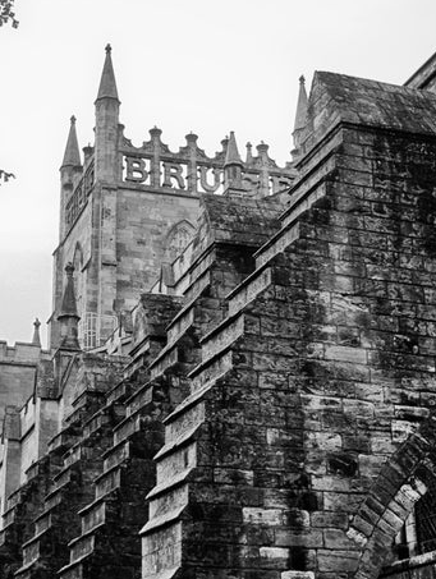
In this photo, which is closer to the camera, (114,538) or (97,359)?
(114,538)

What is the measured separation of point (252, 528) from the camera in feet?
32.6

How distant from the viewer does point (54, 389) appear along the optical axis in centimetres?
2924

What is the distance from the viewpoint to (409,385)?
11.0 meters

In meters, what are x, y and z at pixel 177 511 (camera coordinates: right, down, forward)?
(-0.38, 2.06, 9.95)

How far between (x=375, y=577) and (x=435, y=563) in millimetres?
3633

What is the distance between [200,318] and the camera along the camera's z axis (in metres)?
14.2

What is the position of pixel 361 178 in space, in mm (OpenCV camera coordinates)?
(1507, -1177, 11571)

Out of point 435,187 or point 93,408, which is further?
point 93,408

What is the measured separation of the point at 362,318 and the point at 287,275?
91cm

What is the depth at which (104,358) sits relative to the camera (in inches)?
988

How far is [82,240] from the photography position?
46.1 m

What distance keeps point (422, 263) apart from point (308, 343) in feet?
5.74

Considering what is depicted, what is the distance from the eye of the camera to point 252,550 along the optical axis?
9.87 m

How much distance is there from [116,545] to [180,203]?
107 ft

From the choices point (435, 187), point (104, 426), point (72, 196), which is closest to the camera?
point (435, 187)

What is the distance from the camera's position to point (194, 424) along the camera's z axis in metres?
10.3

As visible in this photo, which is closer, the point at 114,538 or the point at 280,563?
the point at 280,563

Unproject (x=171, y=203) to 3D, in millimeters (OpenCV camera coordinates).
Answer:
(-1958, -3620, 45492)

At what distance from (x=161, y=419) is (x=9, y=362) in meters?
25.3

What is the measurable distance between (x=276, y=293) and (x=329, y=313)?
0.60 metres

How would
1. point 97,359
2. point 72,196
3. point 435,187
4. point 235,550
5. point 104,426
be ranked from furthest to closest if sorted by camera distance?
point 72,196 → point 97,359 → point 104,426 → point 435,187 → point 235,550

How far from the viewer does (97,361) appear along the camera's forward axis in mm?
25137
